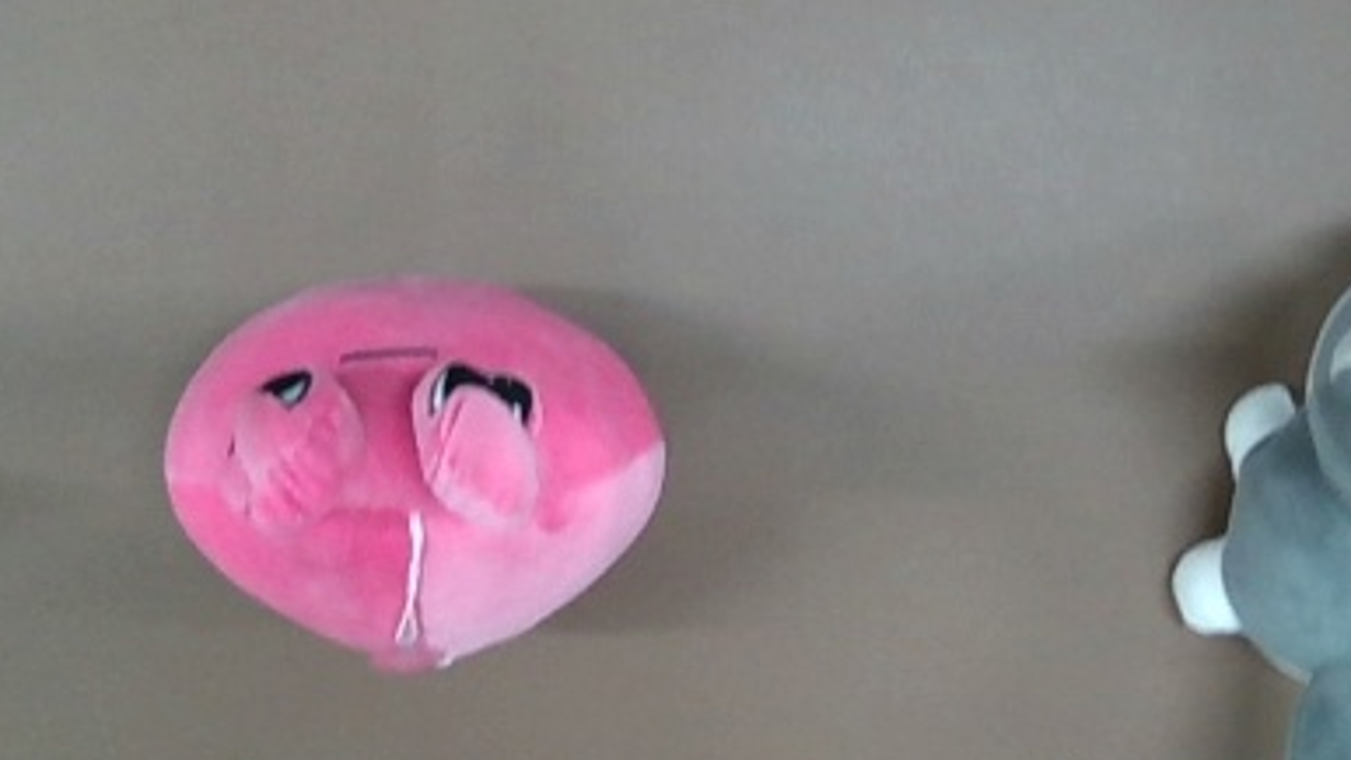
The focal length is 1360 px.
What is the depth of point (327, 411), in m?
0.43
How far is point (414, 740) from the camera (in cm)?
61.9
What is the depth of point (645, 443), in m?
0.53
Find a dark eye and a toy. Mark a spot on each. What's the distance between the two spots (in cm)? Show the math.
Dark eye: pixel (512, 390), depth ≈ 44.7 cm
Toy: pixel (411, 460), depth ≈ 45.5 cm
Difference across the image ≈ 4.3 cm
Depth difference = 45.5 − 44.7 = 0.8 cm
Distance = √(difference across the image² + depth difference²) = √(4.3² + 0.8²) = 4.4 cm
